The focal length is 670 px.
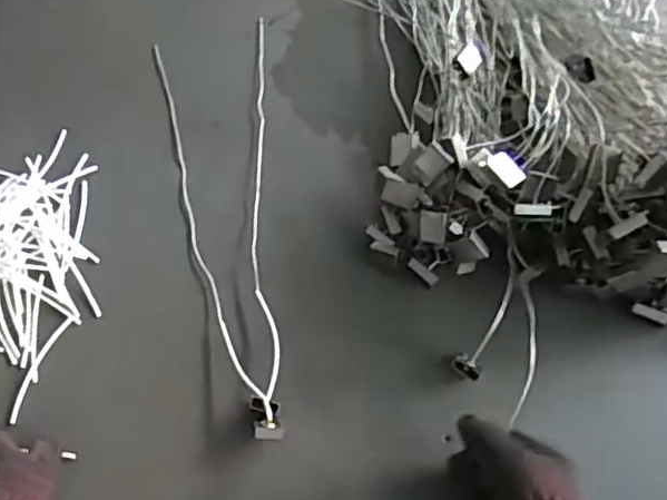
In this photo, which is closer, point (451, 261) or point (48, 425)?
point (48, 425)

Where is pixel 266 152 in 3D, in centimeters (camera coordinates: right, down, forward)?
(-8.1, -11.5, 78.9)

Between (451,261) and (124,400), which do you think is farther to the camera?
(451,261)

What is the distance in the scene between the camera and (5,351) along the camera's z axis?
2.029ft

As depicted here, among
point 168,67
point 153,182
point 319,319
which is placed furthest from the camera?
point 168,67

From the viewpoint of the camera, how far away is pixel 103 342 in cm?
63.9

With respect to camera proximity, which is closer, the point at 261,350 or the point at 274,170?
the point at 261,350

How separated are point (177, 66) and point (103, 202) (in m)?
0.235

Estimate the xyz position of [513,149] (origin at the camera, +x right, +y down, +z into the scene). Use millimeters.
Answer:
(172, -98, 706)

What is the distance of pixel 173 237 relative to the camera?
71.4 cm

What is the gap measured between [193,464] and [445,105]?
0.492 metres

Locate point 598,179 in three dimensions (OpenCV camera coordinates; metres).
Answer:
(0.238, -0.063, 0.670)

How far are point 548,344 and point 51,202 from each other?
562mm

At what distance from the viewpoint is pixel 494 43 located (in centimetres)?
87.8

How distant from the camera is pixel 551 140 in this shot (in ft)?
2.326

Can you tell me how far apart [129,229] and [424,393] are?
0.353 m

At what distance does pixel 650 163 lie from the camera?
2.071 feet

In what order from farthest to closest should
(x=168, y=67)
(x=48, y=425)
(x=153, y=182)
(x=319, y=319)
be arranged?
(x=168, y=67)
(x=153, y=182)
(x=319, y=319)
(x=48, y=425)

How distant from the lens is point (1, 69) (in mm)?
816

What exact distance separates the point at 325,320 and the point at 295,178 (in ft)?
0.609

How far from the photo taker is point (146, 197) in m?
0.740

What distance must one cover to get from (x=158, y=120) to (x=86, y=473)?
16.94 inches

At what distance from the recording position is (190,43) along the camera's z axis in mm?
888
